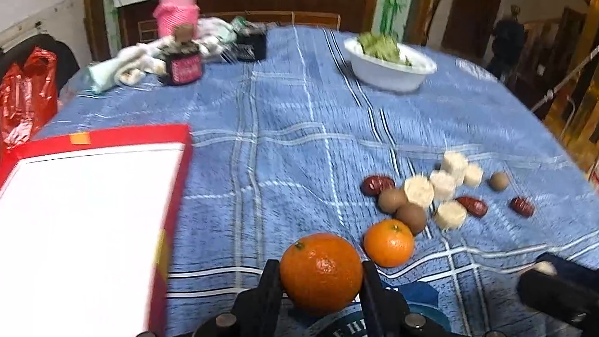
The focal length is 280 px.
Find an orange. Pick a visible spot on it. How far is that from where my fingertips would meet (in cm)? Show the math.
Where the fingertips would meet: pixel (320, 268), depth ~ 13.1 cm
Orange: pixel (320, 273), depth ~ 10.0 cm
Ahead = object depth - fingertip depth = 10.0 - 13.1 = -3.1 cm
Right of the fingertips ~ 0.0 cm
Down from the fingertips ~ -0.6 cm
Distance = sqrt(ahead**2 + right**2 + down**2) = sqrt((-3.1)**2 + 0.0**2 + (-0.6)**2) = 3.2 cm
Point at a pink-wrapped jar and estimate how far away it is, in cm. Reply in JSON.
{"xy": [176, 15], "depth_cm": 36.1}
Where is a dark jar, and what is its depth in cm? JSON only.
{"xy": [182, 65], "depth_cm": 32.3}
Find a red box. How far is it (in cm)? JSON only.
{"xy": [135, 135], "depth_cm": 22.0}
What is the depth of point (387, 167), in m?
0.251
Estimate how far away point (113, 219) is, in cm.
17.1
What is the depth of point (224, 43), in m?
0.409
